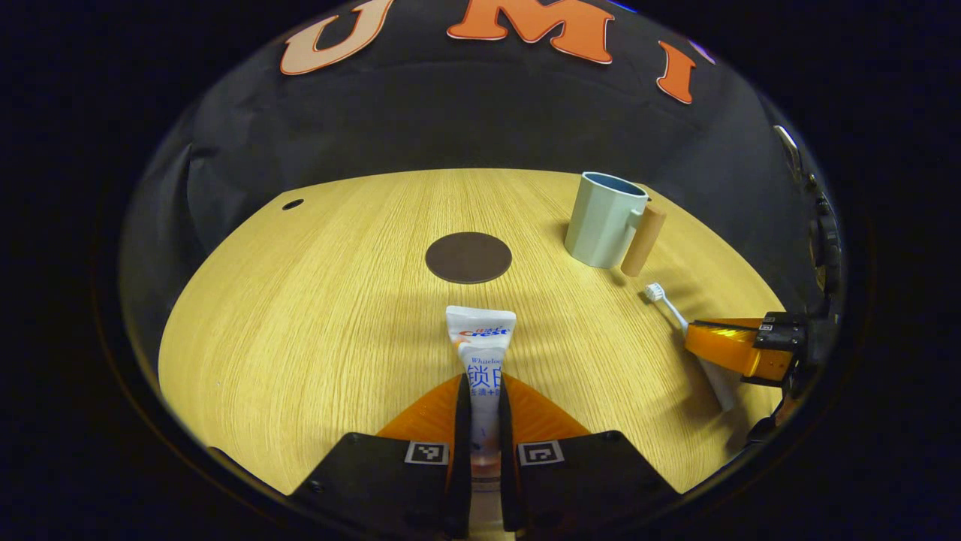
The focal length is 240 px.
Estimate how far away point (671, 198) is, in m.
0.567
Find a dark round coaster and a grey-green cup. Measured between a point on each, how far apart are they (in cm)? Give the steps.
Dark round coaster: pixel (468, 256), depth ≈ 25.4 cm
Grey-green cup: pixel (612, 197), depth ≈ 18.4 cm
Gap in the image plane ≈ 14.4 cm
Depth gap = 25.4 - 18.4 = 7.0 cm
Total distance = √(gap in the image plane² + depth gap²) = √(14.4² + 7.0²) = 16.0 cm
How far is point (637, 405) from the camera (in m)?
0.130
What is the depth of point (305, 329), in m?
0.172
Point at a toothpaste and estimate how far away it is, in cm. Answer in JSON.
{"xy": [478, 327], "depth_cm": 14.7}
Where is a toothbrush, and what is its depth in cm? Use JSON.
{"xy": [655, 294], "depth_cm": 19.5}
